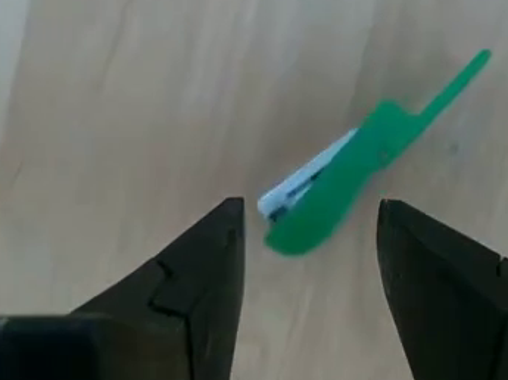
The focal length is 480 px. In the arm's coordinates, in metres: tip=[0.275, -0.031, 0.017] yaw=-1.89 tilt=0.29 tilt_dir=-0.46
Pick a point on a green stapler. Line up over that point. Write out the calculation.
Green stapler: pixel (357, 167)
Going straight down, the gripper lands at: (300, 198)
Offset right in the image ≈ 0.015 m
Offset up in the image ≈ 0.008 m
Image right, in the arm's axes = (cos(yaw), sin(yaw)) = (cos(-1.89), sin(-1.89)) = (-0.314, -0.949)
Image up, in the arm's axes = (-sin(yaw), cos(yaw)) = (0.949, -0.314)
Move = offset right × image right + offset up × image up = 0.015 × (-0.314, -0.949) + 0.008 × (0.949, -0.314) = (0.003, -0.017) m
Target = tip + move = (0.275, -0.031) + (0.003, -0.017) = (0.278, -0.048) m
Length of the move = √(0.003² + (-0.017)²) = 0.017 m
Lined up before moving (within 0.02 m)? 0.017 < 0.02, so yes
